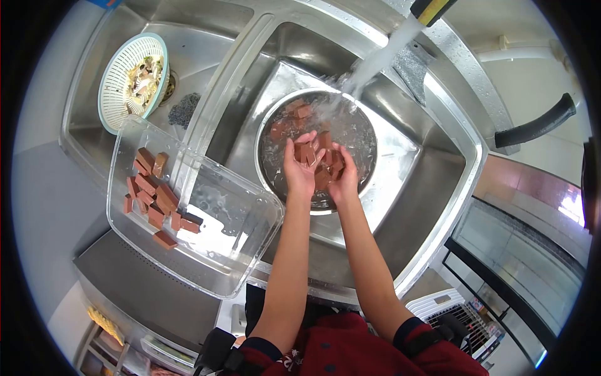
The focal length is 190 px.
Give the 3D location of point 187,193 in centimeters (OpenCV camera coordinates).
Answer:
(-20.1, 1.0, 28.7)

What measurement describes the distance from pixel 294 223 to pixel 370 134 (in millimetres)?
252

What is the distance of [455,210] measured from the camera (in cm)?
36.9

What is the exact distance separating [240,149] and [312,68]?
0.273 meters

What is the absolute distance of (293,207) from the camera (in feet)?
1.139

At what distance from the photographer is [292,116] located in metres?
0.383

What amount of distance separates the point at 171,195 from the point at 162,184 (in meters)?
0.027

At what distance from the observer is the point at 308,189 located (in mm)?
363

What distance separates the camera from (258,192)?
25.4 cm

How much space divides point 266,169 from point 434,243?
449 millimetres

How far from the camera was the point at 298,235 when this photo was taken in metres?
0.331

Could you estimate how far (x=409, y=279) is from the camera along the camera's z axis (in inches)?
16.29

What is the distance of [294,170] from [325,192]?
115 mm

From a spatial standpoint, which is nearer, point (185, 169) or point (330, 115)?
point (185, 169)

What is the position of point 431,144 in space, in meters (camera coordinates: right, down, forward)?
(0.388, -0.129, 0.485)

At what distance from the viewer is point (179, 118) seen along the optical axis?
38.9cm

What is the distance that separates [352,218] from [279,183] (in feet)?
0.573

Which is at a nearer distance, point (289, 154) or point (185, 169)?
point (185, 169)

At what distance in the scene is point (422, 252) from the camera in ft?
1.302

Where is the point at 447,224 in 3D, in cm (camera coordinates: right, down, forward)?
(35.7, 9.5, 37.6)
